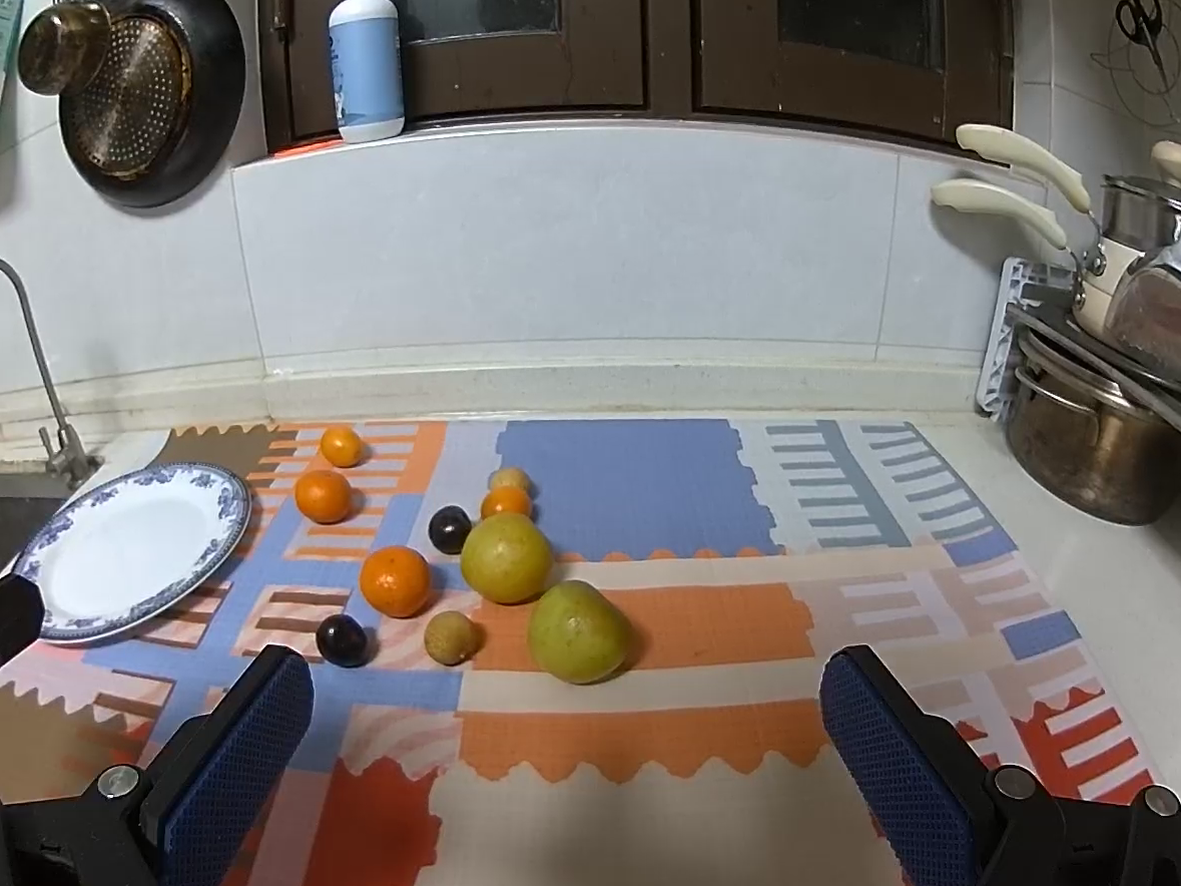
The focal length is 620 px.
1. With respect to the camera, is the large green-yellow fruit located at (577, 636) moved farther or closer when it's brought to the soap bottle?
farther
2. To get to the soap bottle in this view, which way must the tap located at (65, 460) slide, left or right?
right
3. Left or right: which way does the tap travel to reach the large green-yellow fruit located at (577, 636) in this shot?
right
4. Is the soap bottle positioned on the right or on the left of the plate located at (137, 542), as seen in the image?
right
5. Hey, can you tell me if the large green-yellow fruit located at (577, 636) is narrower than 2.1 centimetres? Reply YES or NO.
NO
